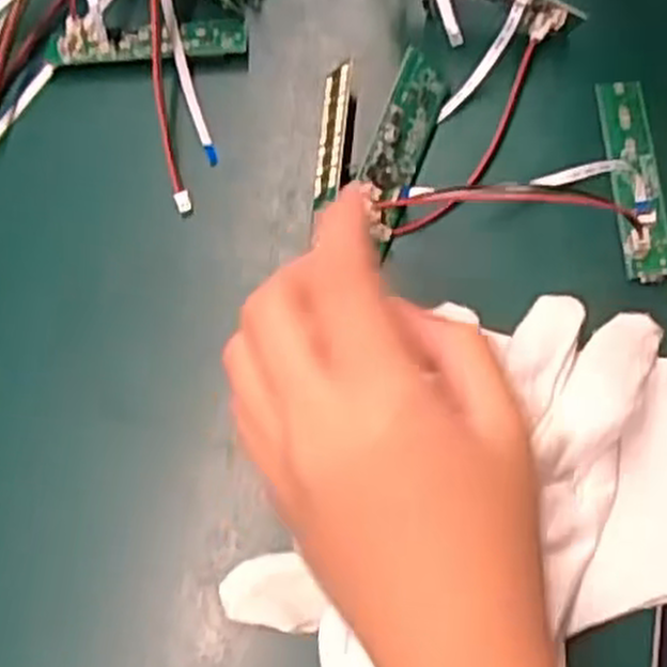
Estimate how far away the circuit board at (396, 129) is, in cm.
32.5
